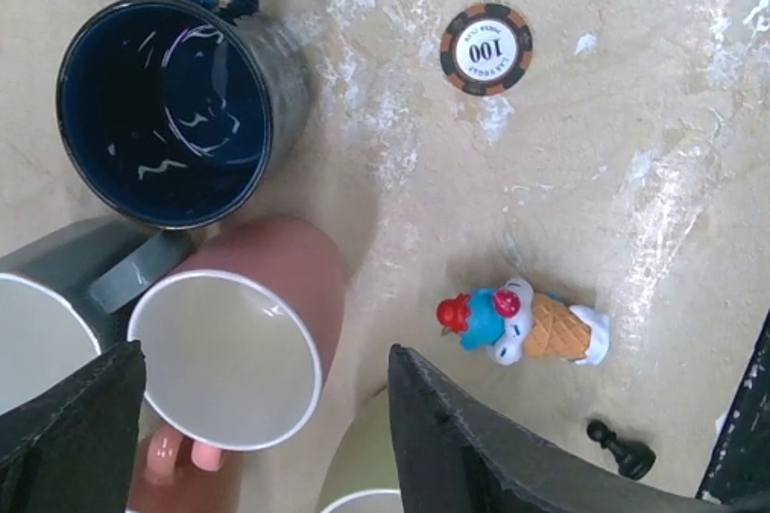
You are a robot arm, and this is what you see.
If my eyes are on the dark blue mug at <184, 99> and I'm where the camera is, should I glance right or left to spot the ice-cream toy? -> Right.
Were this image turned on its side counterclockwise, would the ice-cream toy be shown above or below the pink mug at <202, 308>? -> Above.
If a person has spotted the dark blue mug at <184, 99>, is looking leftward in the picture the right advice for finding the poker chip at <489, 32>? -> No.
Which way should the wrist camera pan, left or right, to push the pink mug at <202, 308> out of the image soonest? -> Right.
